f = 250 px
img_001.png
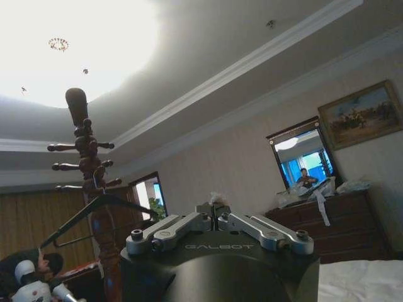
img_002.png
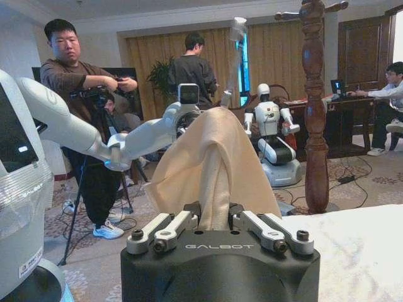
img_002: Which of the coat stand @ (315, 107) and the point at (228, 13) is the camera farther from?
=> the point at (228, 13)
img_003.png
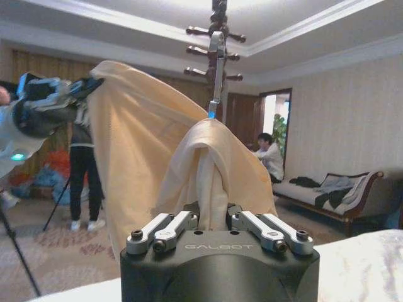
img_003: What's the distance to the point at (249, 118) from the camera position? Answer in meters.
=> approximately 5.31m
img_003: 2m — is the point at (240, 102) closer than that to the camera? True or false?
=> false
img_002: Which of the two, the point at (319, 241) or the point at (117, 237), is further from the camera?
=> the point at (117, 237)
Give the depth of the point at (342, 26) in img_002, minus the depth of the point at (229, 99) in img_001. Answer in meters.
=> 0.72m
